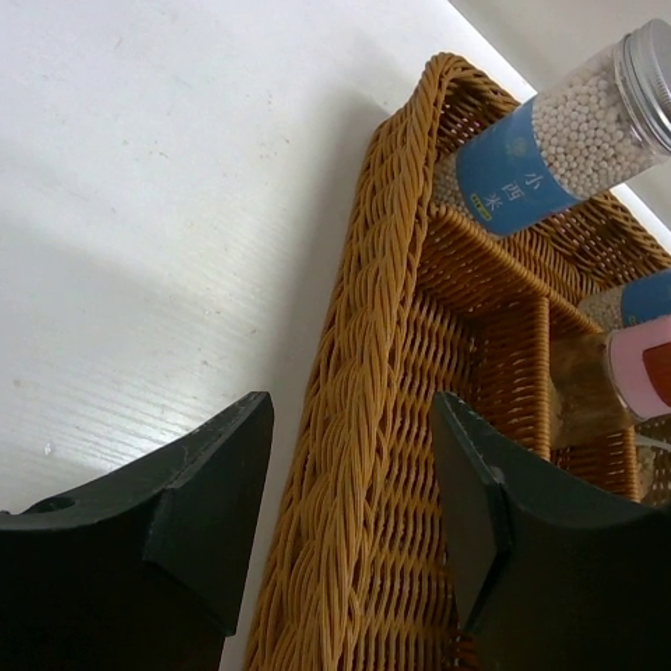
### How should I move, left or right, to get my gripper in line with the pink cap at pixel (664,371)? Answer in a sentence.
To center on the pink cap at pixel (664,371), the arm must translate right.

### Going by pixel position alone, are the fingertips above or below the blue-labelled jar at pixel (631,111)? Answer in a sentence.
The fingertips appear below the blue-labelled jar at pixel (631,111) in the shot.

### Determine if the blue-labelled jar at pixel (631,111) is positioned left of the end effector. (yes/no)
No.

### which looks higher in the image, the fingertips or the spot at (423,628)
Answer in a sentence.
The fingertips are higher in the image.

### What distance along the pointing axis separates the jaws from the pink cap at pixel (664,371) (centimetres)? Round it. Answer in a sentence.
The forward distance from the fingertips along the tool axis to the pink cap at pixel (664,371) is 7 centimetres.

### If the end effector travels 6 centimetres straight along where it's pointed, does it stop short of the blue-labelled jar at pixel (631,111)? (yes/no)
Yes.

